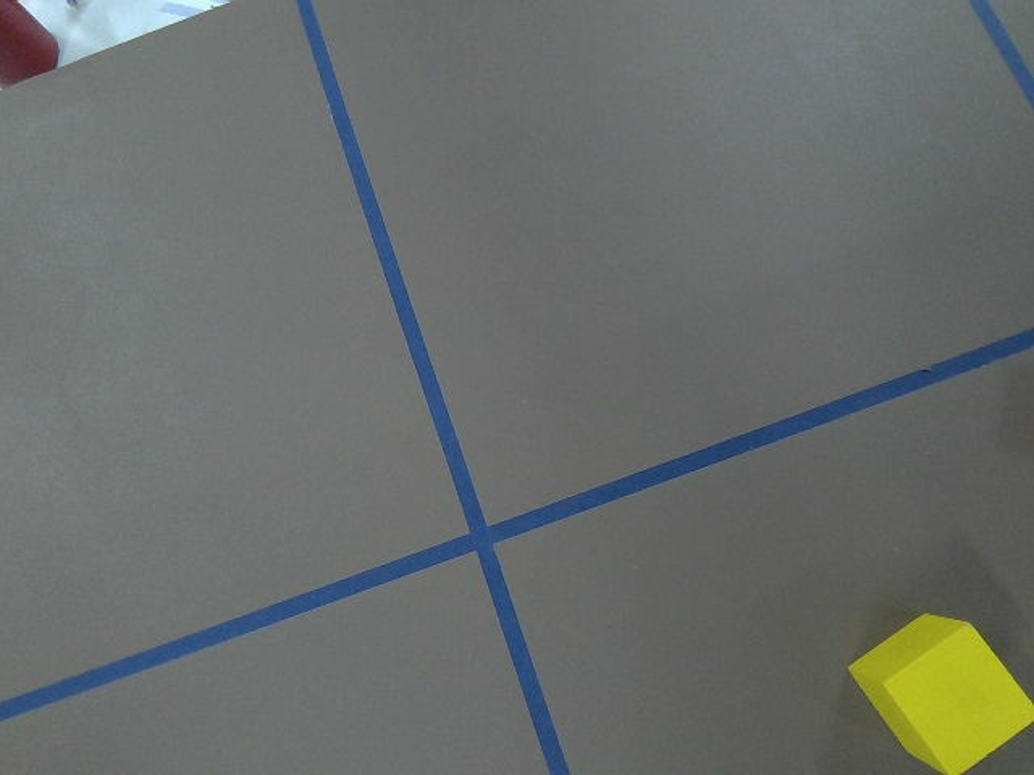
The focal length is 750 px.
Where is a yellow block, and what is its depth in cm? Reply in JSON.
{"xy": [945, 695], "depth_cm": 34.1}
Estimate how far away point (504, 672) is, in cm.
41.0
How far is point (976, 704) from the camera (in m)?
0.339
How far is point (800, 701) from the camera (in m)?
0.394
